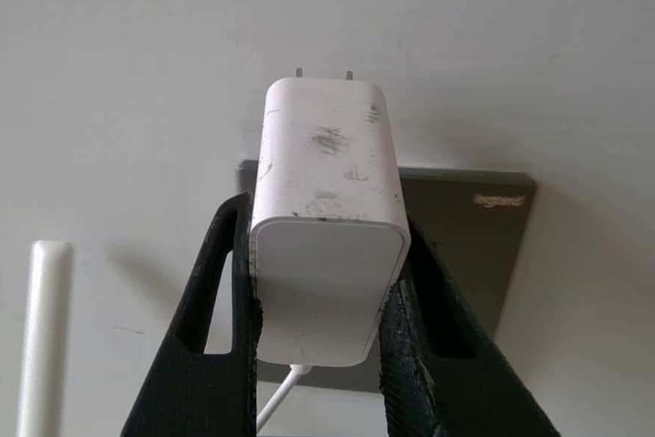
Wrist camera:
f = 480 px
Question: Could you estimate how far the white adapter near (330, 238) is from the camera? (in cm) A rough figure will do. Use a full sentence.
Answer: The distance between the lens and the white adapter near (330, 238) is 9 centimetres.

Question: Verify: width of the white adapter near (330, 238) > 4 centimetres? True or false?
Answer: False.

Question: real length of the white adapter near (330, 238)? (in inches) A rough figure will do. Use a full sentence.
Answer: Measured along its longest side, the white adapter near (330, 238) is about 3 inches.

